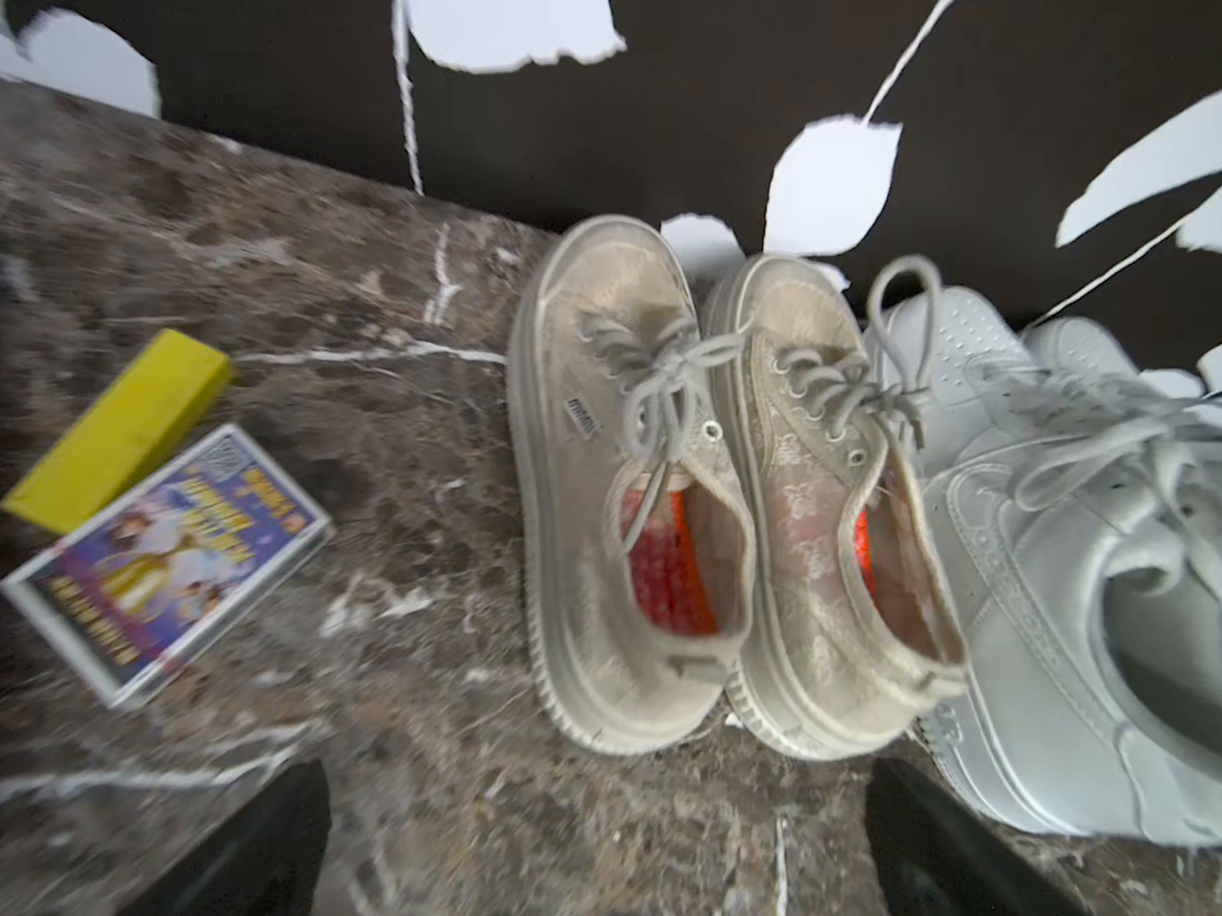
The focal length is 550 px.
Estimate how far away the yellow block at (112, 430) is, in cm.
21.6
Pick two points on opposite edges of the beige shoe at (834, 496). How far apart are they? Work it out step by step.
Real size ≈ 23.0 cm
Endpoints: (820, 272), (851, 755)
Apparent size = √((851 - 820)² + (755 - 272)²) = 484 px
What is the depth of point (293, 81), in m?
0.301
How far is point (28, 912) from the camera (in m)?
0.174
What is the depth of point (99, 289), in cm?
26.2
